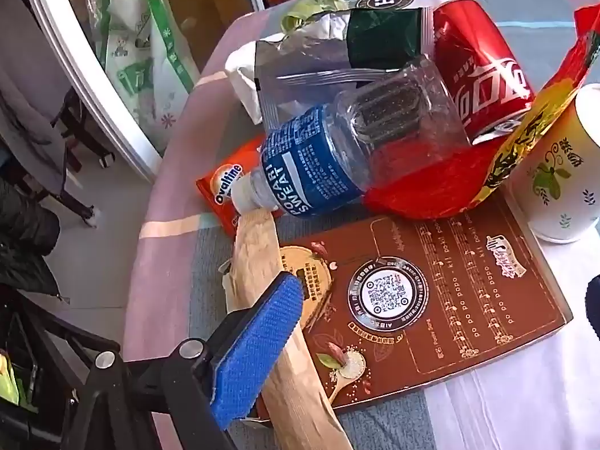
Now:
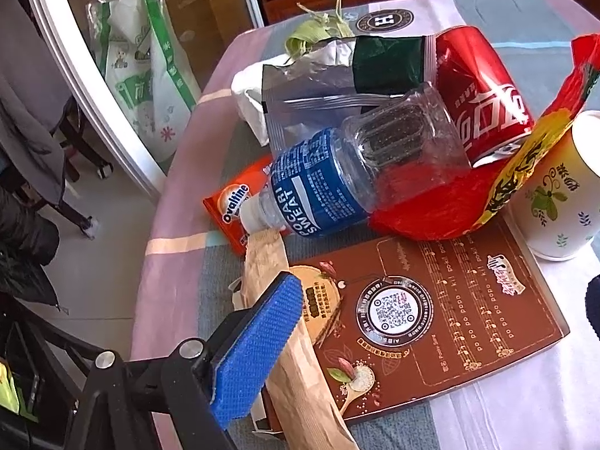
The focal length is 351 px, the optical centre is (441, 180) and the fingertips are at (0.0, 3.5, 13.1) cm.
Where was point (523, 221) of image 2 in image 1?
[524, 200]
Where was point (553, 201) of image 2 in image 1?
[556, 178]
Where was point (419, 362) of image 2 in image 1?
[413, 348]
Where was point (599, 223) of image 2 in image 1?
out of view
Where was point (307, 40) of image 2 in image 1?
[303, 17]
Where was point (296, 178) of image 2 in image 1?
[287, 154]
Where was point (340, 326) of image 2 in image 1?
[331, 309]
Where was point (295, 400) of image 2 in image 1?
[283, 387]
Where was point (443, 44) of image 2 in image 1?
[441, 18]
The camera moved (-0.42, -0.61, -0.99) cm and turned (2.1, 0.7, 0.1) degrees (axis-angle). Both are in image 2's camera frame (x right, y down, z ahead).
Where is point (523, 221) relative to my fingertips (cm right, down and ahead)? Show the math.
In image 1: (524, 200)
Lens distortion: small
Without the rotation = (524, 200) rotated by (-2.1, -0.7, -0.1) degrees = (520, 213)
Shift in y = 213 − 221 = -8 px, too small to triangulate
Depth by eye ≈ 21.4 cm
Right of the camera = (x − centre x) × depth ÷ focal length = (523 − 441) × 21.4 ÷ 351 = 5.0 cm
Down from the camera = (y − centre y) × depth ÷ focal length = (221 − 180) × 21.4 ÷ 351 = 2.5 cm
From the fingertips = (right, down, depth) − fingertips = (5.0, 2.5, 21.4) − (0.0, 3.5, 13.1) = (5.0, -1.0, 8.3) cm
Is that point where the fingertips would close? no
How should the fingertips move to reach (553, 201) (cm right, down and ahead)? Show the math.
In image 1: (556, 178)
Lens distortion: too large to triangulate
Depth by eye ≈ 18.7 cm
Right of the camera ≈ 6.2 cm
Down from the camera ≈ 1.2 cm
From the fingertips = (right, down, depth) − fingertips = (6.2, 1.2, 18.7) − (0.0, 3.5, 13.1) = (6.2, -2.3, 5.6) cm
Is that point where the fingertips would close? no
